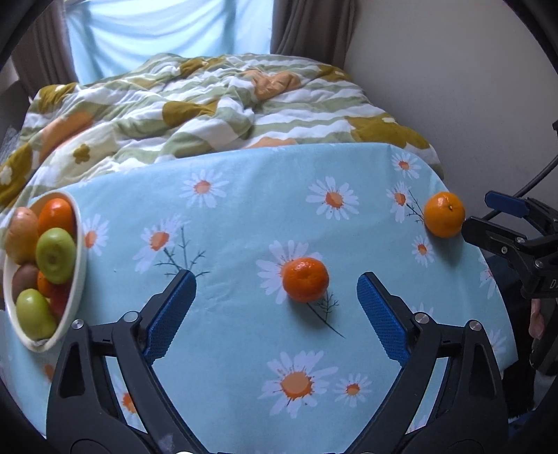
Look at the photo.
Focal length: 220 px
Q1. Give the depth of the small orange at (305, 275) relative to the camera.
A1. 15.6 cm

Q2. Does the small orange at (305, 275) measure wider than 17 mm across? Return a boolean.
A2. true

